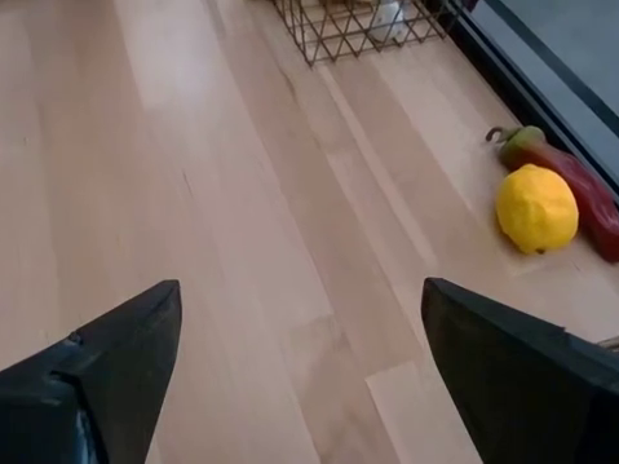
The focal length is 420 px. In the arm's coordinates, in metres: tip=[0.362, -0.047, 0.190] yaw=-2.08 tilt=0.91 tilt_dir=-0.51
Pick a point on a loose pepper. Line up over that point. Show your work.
Loose pepper: at (604, 219)
Where the gripper would land: (275, 411)
Offset right in the image ~ 0.252 m
Offset up in the image ~ 0.133 m
Image right, in the arm's axes = (cos(yaw), sin(yaw)) = (cos(-2.08), sin(-2.08)) = (-0.487, -0.873)
Image up, in the arm's axes = (-sin(yaw), cos(yaw)) = (0.873, -0.487)
Move = offset right * image right + offset up * image up = 0.252 * (-0.487, -0.873) + 0.133 * (0.873, -0.487) = (-0.007, -0.285) m
New position = tip + move = (0.362, -0.047) + (-0.007, -0.285) = (0.355, -0.332) m
Distance to move = sqrt((-0.007)**2 + (-0.285)**2) = 0.285 m
Already lined up (within 0.02 m)? 0.285 >= 0.02, so no
